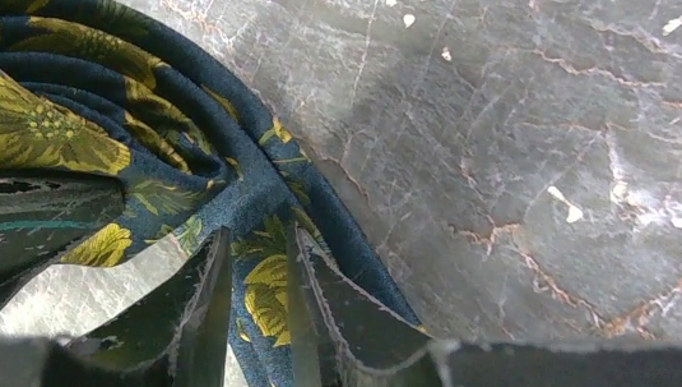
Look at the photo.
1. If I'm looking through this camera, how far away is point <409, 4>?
14.3 centimeters
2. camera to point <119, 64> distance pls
12.3 centimeters
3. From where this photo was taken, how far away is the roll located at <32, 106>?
9.0 centimeters
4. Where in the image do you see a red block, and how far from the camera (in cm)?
no red block visible
